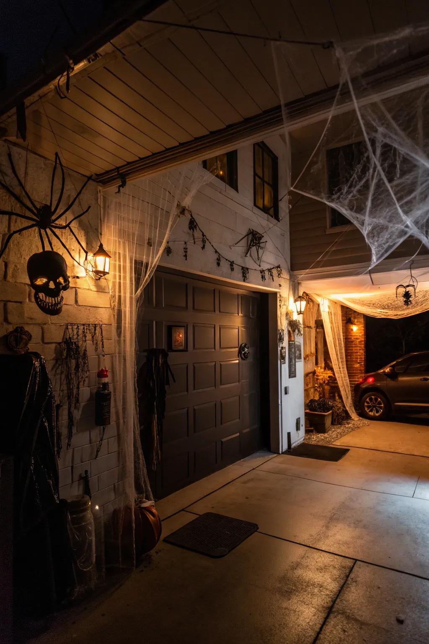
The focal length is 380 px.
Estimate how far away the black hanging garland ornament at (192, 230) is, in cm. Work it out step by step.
Edges: (190, 214), (195, 243)
Physical span ≈ 37.3 cm
Span in pixels = √((195 − 190)² + (243 − 214)²) = 29 px
Depth = focal length × physical span ÷ span in pixels = 380 × 37.3 ÷ 29 = 488.8 cm
